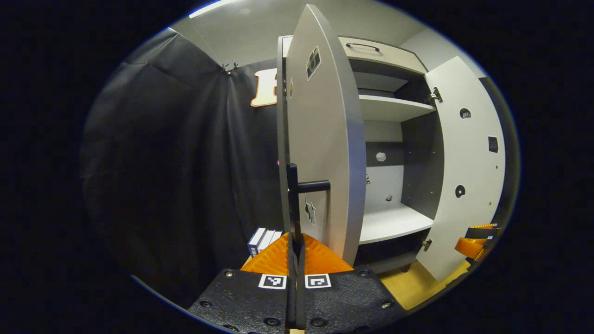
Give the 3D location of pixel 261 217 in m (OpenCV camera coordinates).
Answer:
(-0.199, 0.310, 0.780)

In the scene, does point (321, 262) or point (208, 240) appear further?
point (208, 240)

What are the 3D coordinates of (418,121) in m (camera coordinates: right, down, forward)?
(0.464, -0.209, 0.395)

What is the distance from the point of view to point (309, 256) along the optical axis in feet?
0.301

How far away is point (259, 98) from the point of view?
69.4 centimetres

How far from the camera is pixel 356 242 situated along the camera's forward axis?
0.328ft

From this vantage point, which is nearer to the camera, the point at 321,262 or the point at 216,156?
the point at 321,262

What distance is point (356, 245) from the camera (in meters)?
0.100

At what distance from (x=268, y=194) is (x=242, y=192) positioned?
0.151 meters

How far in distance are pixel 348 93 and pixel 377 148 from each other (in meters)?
0.570

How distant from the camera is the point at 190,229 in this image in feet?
1.346

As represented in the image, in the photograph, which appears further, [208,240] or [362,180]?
[208,240]

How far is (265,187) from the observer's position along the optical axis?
75.5 centimetres

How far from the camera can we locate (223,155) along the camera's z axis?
718 millimetres

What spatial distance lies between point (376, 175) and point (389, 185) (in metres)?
0.091

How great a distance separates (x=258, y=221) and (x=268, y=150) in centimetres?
45.9

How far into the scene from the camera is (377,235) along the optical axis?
35.5 cm

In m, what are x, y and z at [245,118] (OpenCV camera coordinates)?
(-0.279, -0.310, 0.728)

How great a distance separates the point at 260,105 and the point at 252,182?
1.526 ft

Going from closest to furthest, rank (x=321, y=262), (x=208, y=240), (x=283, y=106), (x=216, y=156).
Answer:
1. (x=321, y=262)
2. (x=283, y=106)
3. (x=208, y=240)
4. (x=216, y=156)

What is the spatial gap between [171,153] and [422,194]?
0.925m

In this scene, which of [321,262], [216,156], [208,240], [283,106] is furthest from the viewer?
[216,156]

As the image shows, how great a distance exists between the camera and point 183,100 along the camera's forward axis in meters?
0.387
